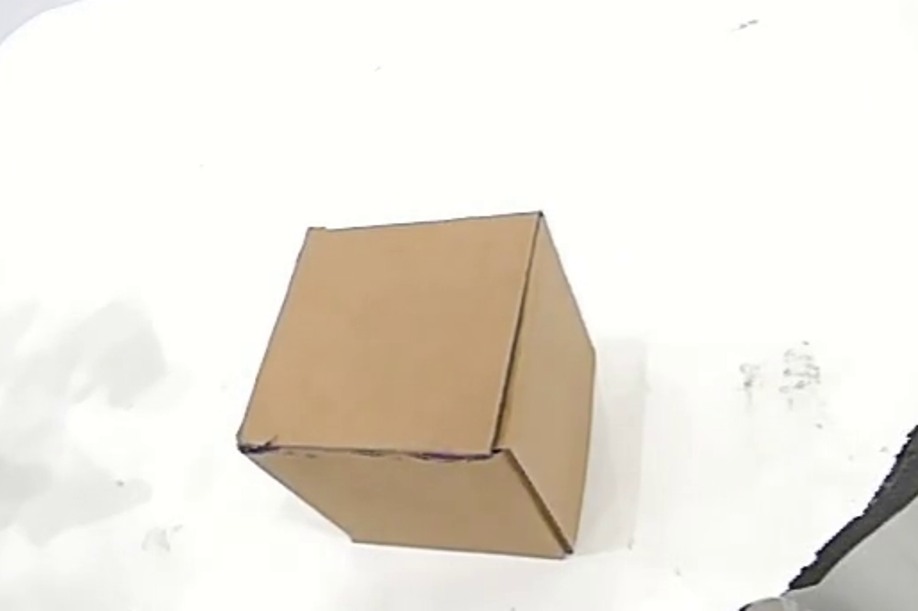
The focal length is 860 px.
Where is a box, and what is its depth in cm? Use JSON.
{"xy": [424, 390], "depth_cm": 23.2}
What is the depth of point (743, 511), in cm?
26.0
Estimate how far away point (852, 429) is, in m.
0.255
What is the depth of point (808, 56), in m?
0.324
